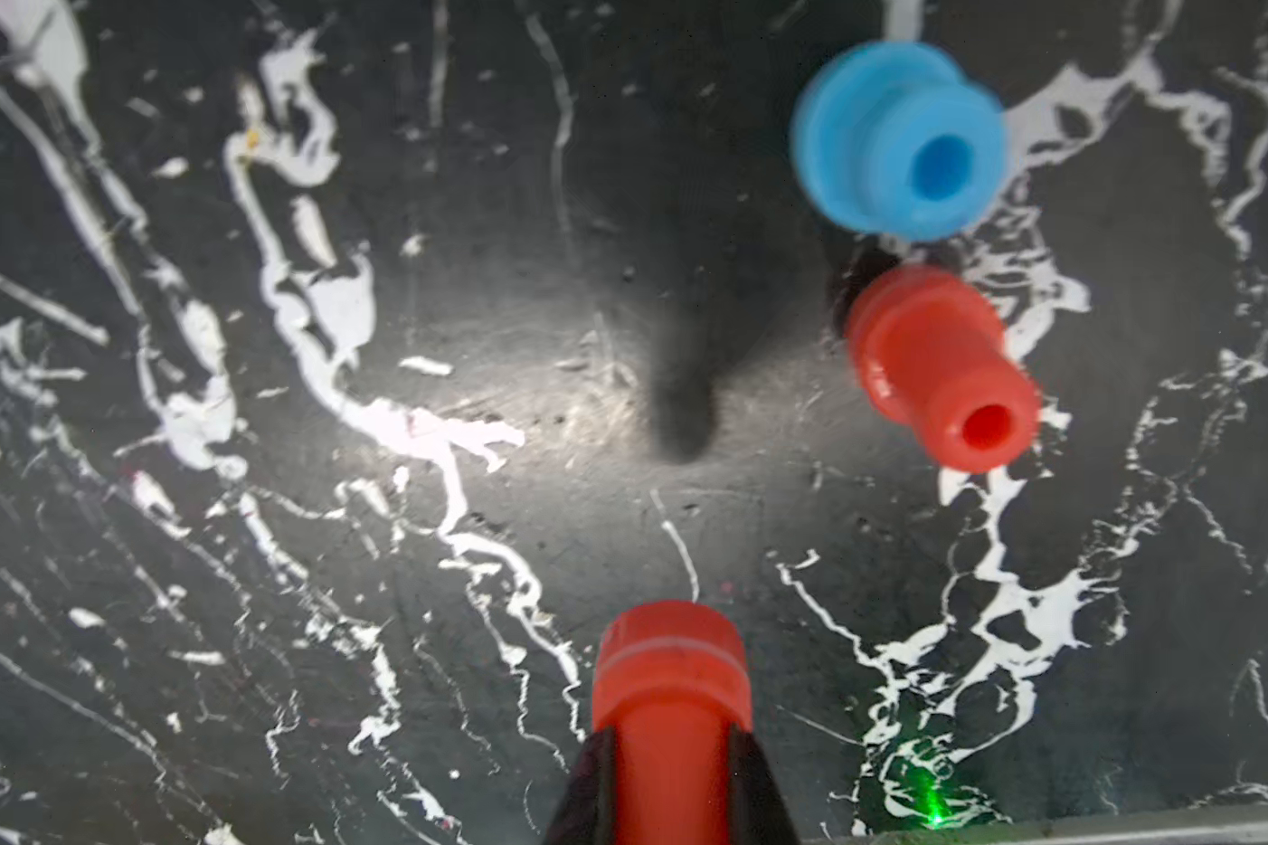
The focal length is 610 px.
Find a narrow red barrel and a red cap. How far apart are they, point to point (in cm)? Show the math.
Narrow red barrel: pixel (668, 675), depth ≈ 9.0 cm
Red cap: pixel (940, 377), depth ≈ 9.4 cm
Gap in the image plane ≈ 5.9 cm
Depth gap = 9.4 − 9.0 = 0.4 cm
Distance = √(gap in the image plane² + depth gap²) = √(5.9² + 0.4²) = 5.9 cm
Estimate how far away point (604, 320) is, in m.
0.125
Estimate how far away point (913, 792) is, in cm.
19.9
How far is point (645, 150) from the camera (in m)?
0.110
